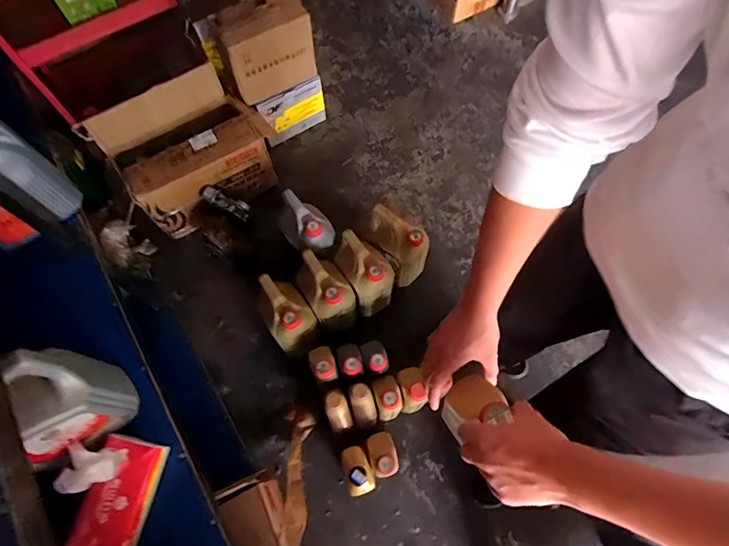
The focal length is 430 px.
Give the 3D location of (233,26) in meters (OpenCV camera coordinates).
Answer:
(-0.411, -0.776, 1.338)

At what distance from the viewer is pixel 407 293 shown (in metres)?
1.36

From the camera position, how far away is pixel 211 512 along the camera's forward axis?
28.63 inches

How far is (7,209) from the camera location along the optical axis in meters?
0.83

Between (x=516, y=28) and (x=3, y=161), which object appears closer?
(x=3, y=161)

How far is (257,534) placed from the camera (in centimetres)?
96.8

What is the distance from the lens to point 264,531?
3.205 ft

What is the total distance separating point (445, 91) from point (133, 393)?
157.6cm

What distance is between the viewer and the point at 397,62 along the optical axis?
5.927 ft

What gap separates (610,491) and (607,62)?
1.164 ft

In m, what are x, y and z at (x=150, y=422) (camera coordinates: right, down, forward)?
(-0.392, 0.274, 0.782)

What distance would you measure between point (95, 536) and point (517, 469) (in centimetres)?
65.7

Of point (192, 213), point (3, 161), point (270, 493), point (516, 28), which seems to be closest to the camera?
point (3, 161)

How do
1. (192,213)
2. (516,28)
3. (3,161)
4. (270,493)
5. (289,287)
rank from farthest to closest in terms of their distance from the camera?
(516,28) → (192,213) → (289,287) → (270,493) → (3,161)

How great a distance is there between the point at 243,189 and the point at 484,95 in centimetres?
103.4

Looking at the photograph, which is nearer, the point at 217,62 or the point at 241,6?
the point at 241,6

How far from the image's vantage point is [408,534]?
1133 mm

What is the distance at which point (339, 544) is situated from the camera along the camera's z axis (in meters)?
1.10

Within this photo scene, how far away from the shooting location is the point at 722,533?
31.7 centimetres

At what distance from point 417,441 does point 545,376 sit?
42.9cm

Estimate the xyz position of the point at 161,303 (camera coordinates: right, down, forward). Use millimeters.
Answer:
(-669, 99, 1405)

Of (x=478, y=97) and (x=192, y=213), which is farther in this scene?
(x=478, y=97)

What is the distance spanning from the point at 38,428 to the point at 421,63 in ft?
5.84
